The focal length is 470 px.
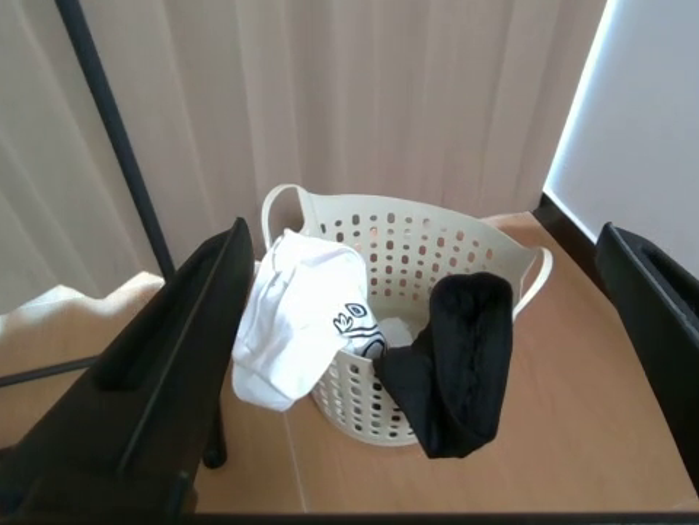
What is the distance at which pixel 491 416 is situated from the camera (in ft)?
1.818

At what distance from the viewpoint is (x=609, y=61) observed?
39.56 inches

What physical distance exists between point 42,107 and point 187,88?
239mm

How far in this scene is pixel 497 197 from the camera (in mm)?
1356

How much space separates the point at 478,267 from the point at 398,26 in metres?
0.509

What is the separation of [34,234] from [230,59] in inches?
20.29

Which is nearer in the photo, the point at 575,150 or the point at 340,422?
the point at 340,422

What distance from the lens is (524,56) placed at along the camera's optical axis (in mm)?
1062

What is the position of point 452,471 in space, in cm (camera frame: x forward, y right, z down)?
(83.1, 18.6, 37.6)

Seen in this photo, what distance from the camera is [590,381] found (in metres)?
0.965

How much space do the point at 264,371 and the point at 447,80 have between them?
78.0cm

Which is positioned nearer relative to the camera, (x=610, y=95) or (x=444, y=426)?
(x=444, y=426)

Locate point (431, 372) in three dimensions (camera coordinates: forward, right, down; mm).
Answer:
(576, 103, 136)

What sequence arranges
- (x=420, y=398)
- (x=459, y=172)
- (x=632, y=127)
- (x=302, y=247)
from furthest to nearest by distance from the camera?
(x=459, y=172)
(x=632, y=127)
(x=302, y=247)
(x=420, y=398)

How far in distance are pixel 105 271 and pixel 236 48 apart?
0.586m

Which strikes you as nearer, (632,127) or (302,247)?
(302,247)

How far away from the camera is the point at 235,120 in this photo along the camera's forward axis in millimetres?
974

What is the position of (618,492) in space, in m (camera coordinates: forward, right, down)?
(0.796, 0.481, 0.412)

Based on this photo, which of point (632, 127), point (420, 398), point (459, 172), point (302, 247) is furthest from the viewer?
point (459, 172)

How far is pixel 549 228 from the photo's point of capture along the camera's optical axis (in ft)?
4.360

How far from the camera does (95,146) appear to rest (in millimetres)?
916

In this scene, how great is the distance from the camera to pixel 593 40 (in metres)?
1.062

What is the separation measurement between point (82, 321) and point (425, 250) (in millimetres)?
788
